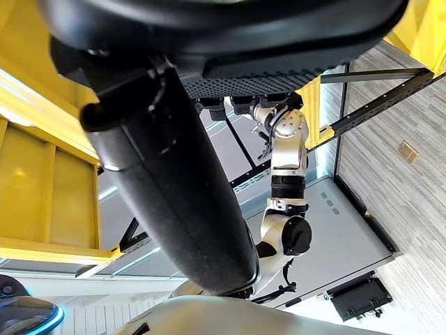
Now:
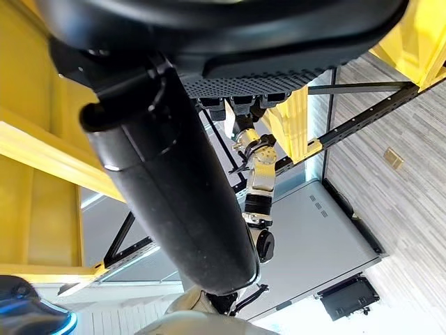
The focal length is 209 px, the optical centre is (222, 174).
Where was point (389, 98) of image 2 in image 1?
[402, 84]
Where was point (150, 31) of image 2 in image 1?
on the gripper
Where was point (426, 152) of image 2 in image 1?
[443, 145]
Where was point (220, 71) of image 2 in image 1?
on the gripper
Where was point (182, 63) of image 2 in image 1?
on the gripper
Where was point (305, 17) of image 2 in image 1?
on the gripper
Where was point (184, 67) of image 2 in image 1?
on the gripper
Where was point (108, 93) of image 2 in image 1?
on the gripper
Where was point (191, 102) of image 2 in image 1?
on the gripper
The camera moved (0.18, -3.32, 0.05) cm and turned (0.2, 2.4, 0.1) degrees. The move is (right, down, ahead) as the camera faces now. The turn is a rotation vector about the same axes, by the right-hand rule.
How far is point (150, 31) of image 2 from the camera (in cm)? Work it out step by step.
In image 1: it moves with the camera, so can't triangulate
Depth by eye: about 4.2 cm
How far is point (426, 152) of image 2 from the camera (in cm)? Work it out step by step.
In image 1: (443, 145)
Lens distortion: small
Without the rotation = (443, 145) rotated by (-0.2, -2.4, -0.1) degrees = (425, 147)
Disparity in y = 147 - 152 = -5 px, too small to triangulate
Depth by eye: about 115.1 cm
